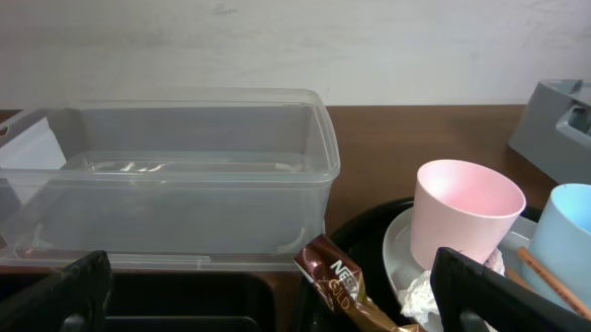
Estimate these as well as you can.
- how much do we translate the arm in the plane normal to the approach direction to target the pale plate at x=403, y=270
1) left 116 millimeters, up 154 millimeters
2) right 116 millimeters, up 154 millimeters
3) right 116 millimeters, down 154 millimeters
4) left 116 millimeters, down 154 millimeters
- 3)
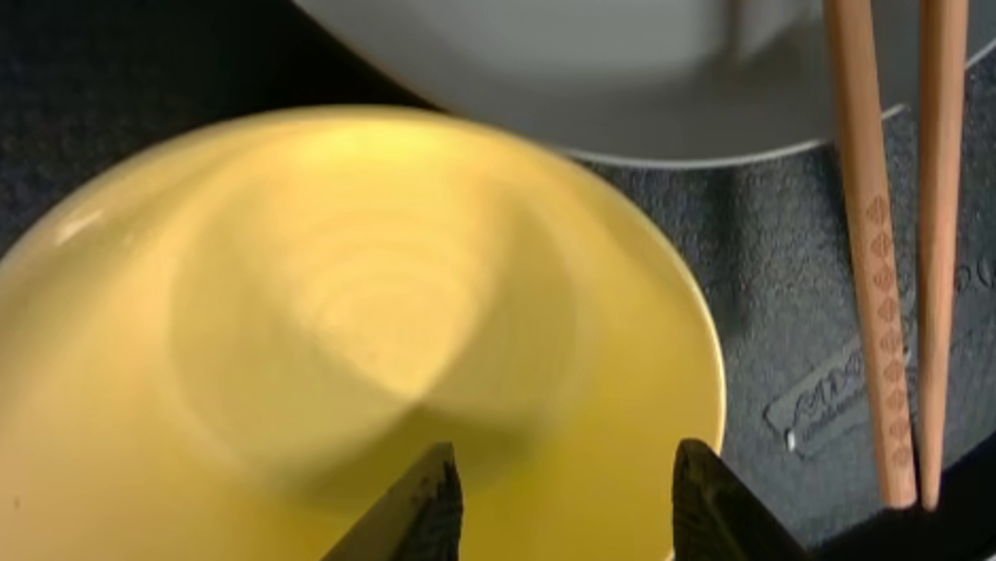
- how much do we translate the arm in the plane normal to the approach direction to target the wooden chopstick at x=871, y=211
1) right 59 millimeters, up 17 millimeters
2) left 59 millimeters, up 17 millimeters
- 1)
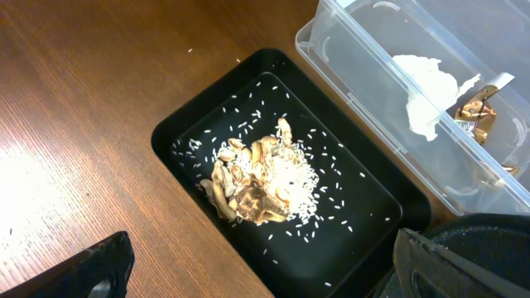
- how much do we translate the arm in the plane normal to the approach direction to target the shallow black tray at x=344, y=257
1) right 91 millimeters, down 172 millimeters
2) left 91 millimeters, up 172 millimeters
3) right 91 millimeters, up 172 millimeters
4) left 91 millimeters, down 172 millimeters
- 1)
